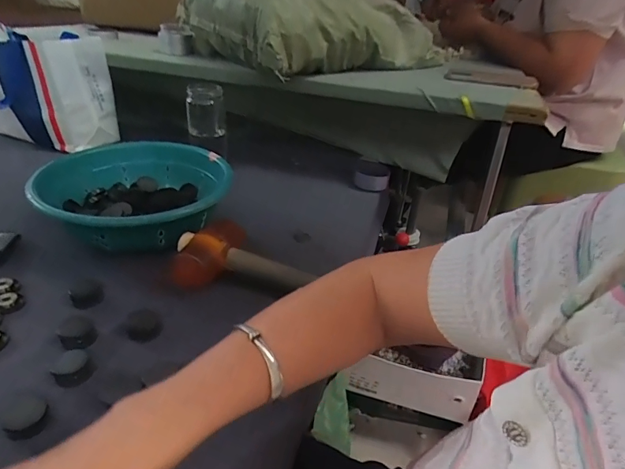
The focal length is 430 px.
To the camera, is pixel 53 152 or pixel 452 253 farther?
pixel 53 152

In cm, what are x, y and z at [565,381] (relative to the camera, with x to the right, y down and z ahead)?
(11.6, 6.7, 19.6)

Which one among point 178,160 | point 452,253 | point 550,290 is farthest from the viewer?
point 178,160

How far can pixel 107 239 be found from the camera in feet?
1.786

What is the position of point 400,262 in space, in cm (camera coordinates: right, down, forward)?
(6.8, 2.2, 32.9)

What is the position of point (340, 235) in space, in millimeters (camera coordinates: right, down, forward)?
(63, 2, 975)

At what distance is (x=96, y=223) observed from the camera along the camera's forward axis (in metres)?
0.500

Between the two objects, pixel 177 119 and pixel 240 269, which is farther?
pixel 177 119

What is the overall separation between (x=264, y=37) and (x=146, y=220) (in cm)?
35.5

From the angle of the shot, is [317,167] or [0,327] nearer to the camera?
[0,327]

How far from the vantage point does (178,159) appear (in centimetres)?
72.3

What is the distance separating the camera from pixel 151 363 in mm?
426

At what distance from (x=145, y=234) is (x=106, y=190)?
18.3 centimetres

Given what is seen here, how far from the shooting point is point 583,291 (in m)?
0.199

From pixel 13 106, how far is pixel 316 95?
60.6 cm

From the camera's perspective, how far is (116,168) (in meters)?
0.698

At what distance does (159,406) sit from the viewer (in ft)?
0.820

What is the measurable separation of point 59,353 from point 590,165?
4.811 ft

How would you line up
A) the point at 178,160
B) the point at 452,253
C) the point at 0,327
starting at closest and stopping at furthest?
1. the point at 452,253
2. the point at 0,327
3. the point at 178,160

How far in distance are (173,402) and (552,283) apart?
221mm

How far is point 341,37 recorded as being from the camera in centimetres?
76.7

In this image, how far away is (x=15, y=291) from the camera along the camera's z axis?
509 mm

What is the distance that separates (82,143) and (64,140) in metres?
0.032
